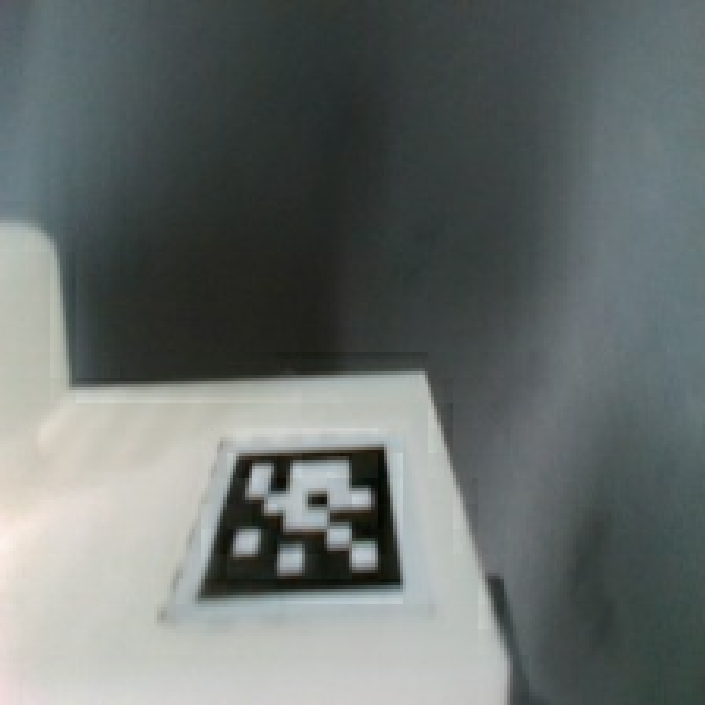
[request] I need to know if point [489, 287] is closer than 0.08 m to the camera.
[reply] no
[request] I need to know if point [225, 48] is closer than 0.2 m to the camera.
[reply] yes
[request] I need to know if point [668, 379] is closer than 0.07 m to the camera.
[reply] no
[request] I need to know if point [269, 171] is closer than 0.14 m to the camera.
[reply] yes
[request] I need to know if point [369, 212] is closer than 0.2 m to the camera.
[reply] yes
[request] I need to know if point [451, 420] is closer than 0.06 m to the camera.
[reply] no
